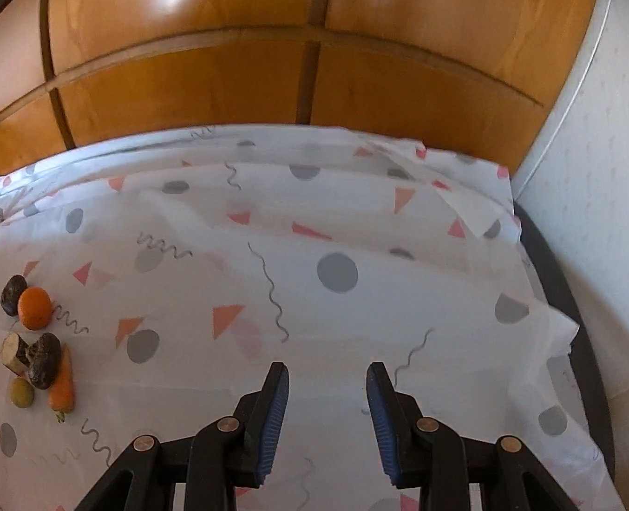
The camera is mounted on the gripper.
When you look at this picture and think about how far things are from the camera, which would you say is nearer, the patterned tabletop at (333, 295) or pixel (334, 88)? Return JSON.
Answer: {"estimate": "patterned tabletop at (333, 295)"}
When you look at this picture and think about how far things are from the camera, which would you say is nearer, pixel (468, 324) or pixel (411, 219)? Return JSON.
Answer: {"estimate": "pixel (468, 324)"}
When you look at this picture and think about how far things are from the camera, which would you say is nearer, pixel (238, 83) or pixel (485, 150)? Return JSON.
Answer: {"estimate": "pixel (238, 83)"}
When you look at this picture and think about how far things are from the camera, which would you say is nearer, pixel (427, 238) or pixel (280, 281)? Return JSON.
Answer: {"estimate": "pixel (280, 281)"}
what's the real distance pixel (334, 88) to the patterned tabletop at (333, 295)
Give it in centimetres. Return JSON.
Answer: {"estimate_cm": 26.9}
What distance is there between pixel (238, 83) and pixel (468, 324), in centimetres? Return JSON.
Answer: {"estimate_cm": 36.2}
